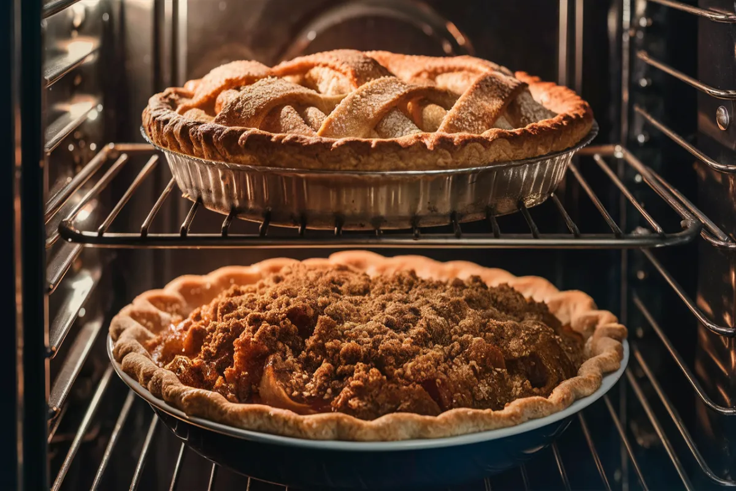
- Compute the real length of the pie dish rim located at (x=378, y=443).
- Looks like 9.5 inches.
